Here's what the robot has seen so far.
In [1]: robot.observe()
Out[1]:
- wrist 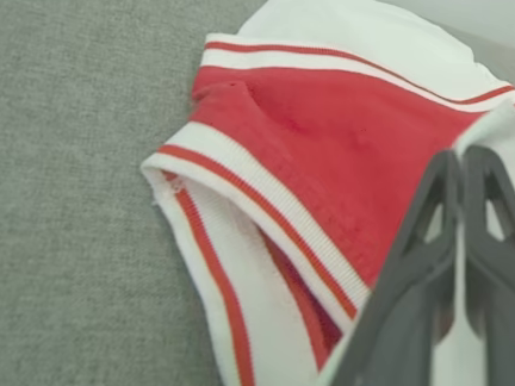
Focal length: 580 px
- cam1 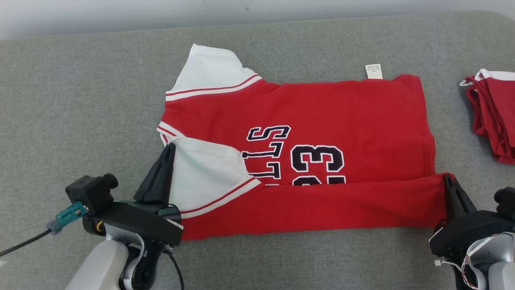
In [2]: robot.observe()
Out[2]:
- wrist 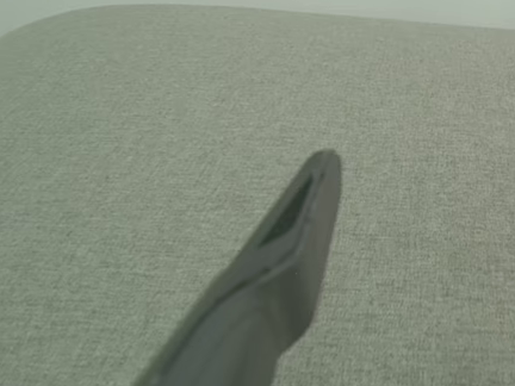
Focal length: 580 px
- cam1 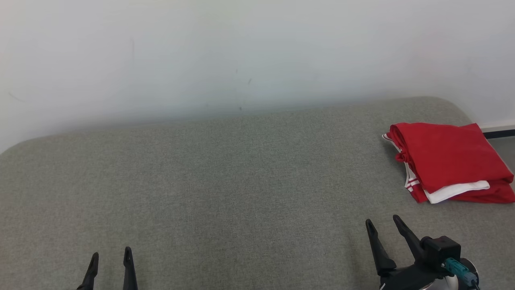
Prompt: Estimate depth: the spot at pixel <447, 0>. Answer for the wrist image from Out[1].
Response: 20.2 in

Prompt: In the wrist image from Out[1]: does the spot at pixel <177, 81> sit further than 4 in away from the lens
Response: yes

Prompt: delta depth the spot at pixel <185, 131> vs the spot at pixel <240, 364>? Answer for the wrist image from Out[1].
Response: 1.6 in

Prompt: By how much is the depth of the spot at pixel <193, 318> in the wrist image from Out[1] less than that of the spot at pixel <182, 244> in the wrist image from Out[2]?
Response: 3.5 in

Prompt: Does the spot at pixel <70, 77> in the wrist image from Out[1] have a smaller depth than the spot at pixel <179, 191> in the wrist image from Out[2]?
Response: yes

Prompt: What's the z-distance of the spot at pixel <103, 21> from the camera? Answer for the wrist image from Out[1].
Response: 9.5 in

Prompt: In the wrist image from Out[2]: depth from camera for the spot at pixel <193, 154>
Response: 12.0 in

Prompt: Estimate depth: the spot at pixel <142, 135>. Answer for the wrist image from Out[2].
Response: 12.8 in

